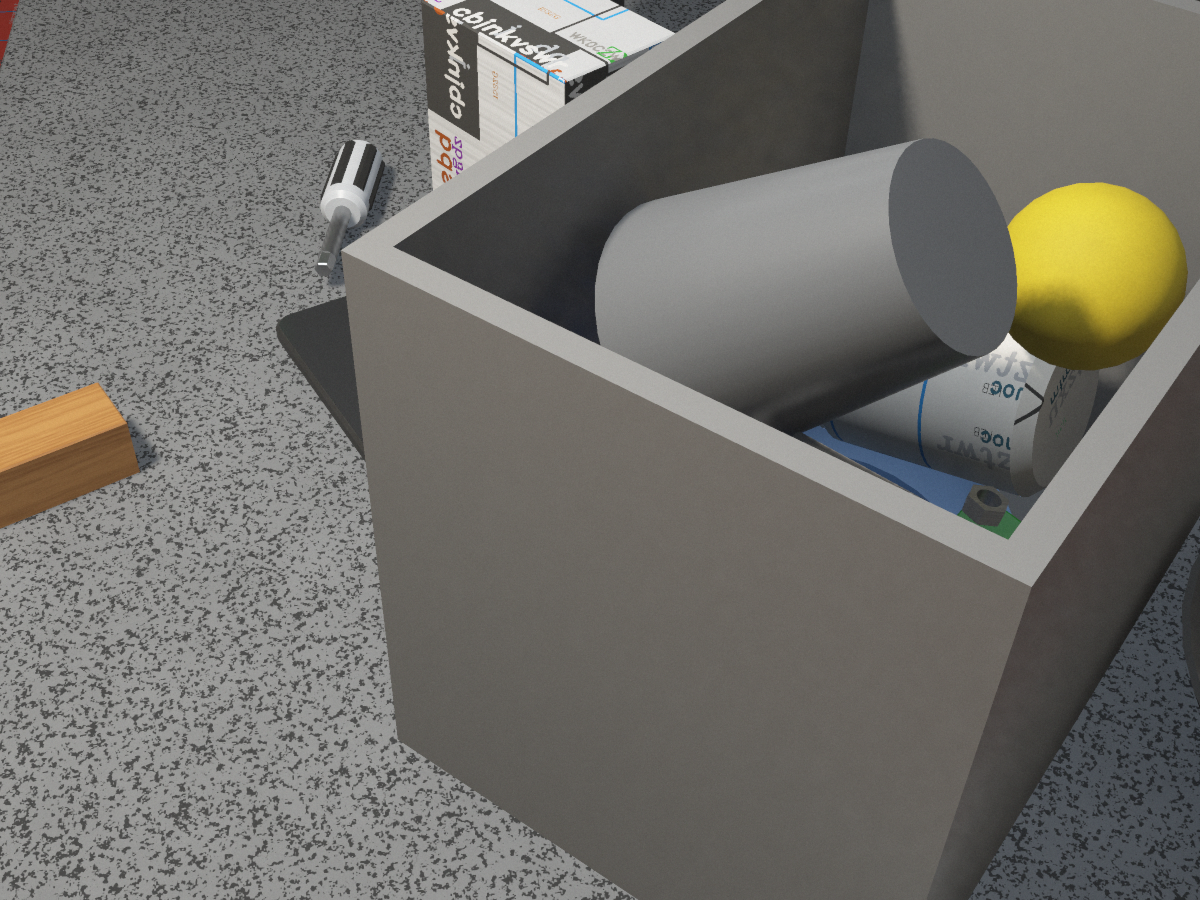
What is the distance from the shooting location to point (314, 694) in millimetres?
554

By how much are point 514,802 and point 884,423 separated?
0.665 feet

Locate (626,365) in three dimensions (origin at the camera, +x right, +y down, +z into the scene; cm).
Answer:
(0.7, -2.1, 35.8)

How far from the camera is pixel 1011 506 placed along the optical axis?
635 mm

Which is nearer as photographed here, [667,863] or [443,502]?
[443,502]

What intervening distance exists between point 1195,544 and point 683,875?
29.6 cm

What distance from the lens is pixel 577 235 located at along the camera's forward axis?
1.548 feet

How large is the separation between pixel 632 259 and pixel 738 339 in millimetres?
48

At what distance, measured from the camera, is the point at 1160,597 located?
60.2 centimetres

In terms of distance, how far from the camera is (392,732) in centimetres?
54.2

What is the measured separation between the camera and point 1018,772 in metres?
0.453

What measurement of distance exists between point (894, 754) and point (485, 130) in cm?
35.4

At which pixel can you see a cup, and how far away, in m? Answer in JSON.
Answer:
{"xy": [813, 283], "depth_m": 0.405}

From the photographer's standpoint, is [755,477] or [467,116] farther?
[467,116]

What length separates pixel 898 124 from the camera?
60.8 centimetres

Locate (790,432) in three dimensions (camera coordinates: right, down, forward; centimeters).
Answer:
(6.0, -0.5, 45.5)

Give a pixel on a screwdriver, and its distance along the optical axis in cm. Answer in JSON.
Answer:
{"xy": [348, 196], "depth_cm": 76.6}

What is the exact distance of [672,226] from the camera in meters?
0.445

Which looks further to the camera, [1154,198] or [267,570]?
[267,570]
